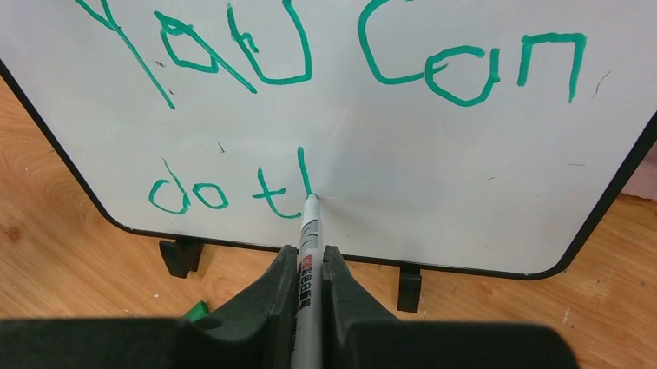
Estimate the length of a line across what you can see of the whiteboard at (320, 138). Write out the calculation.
True span ≈ 30.4 cm
Opposite edges: (50, 138), (653, 138)
Apparent span = 653 − 50 = 603 px
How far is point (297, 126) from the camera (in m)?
0.181
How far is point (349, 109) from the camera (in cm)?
16.9
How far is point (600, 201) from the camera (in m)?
0.179
